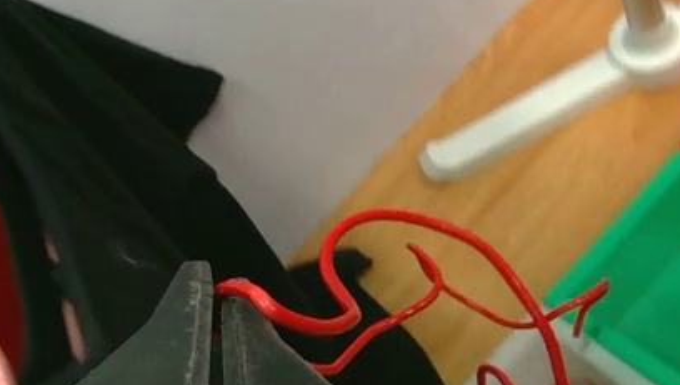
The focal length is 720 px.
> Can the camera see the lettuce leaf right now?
No
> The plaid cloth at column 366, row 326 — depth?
Not visible
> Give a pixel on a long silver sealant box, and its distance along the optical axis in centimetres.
Not in frame
> Determine the distance from the spot at column 392, row 2 to the spot at column 165, row 140.
24.5 cm
> So how far away from us is the black garment at column 85, row 159 in this picture?
32.6 cm
